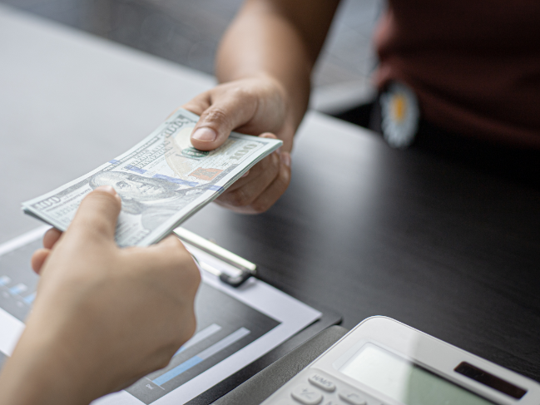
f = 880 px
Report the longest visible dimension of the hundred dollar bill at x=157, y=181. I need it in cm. 14.5
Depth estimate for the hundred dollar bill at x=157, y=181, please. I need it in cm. 48.6
